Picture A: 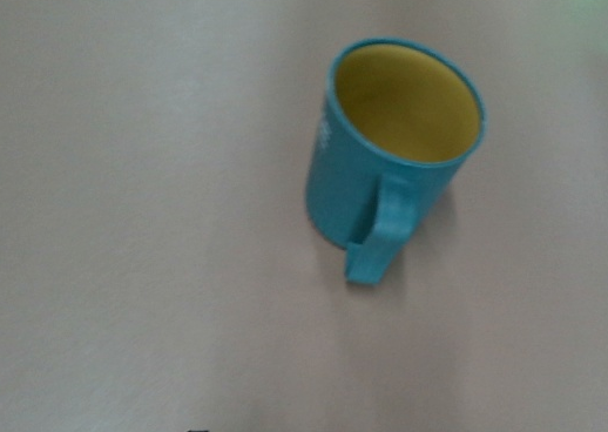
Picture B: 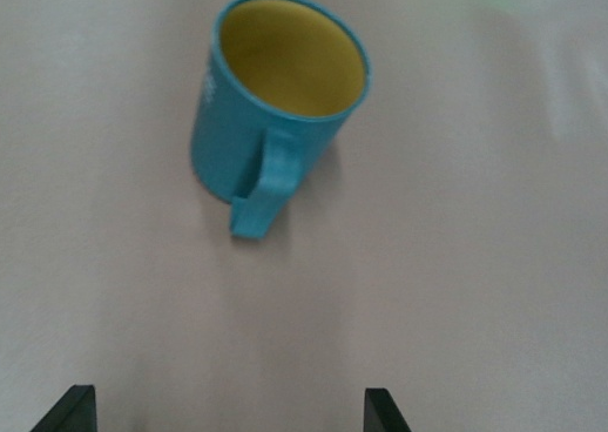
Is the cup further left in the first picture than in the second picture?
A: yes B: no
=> B
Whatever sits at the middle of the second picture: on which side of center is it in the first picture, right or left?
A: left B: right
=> B
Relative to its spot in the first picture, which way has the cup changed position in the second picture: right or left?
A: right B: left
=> B
